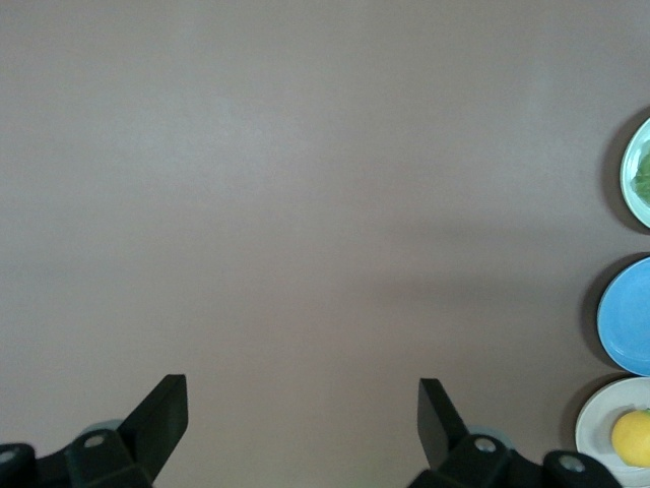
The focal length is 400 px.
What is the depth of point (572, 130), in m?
0.58
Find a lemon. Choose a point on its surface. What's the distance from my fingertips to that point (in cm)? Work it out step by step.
Where the fingertips would meet: at (303, 397), depth ≈ 16.4 cm
Lemon: at (632, 438), depth ≈ 60.9 cm
Ahead = object depth − fingertip depth = 60.9 − 16.4 = 44.5 cm
Right of the fingertips ≈ 48.4 cm
Down from the fingertips ≈ 23.4 cm
Distance = √(ahead² + right² + down²) = √(44.5² + 48.4² + 23.4²) = 69.8 cm
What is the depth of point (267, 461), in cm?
68.3
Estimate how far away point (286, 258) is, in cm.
62.4
